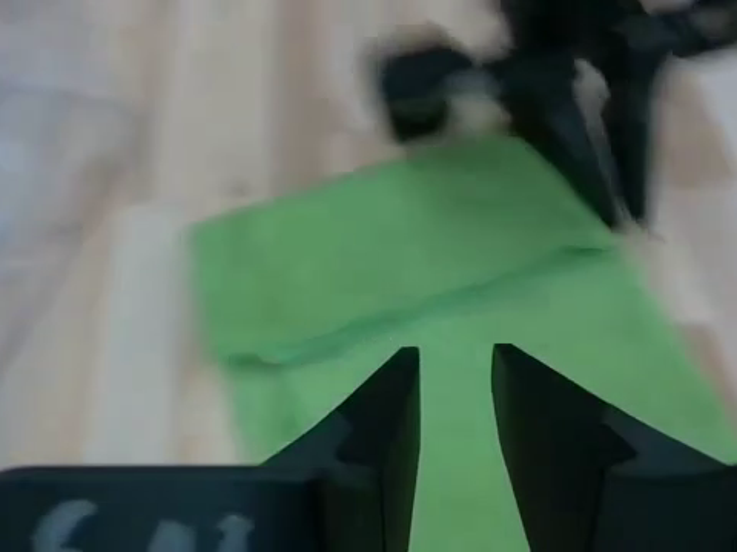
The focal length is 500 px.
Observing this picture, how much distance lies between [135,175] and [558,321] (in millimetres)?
260

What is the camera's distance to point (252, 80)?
332mm

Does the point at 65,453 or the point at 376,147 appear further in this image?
the point at 376,147

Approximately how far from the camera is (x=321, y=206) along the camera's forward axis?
28.4 cm

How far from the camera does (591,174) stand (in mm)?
214

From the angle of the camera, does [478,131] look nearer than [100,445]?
No

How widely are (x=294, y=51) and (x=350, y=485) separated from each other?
342 mm

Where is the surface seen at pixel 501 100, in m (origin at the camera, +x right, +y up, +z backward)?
(0.061, 0.081, -0.225)

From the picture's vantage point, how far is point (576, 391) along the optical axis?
78mm

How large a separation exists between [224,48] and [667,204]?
297 millimetres

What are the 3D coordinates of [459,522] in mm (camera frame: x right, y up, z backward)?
(39, -105, -208)

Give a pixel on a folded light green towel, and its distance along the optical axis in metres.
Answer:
(433, 262), 0.259 metres

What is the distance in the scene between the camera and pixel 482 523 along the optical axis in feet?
0.676

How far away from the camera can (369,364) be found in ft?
0.796

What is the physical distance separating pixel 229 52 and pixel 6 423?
10.08 inches

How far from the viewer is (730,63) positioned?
11.03 inches

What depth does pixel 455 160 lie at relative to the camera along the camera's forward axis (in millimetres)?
282

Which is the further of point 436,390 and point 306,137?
point 306,137
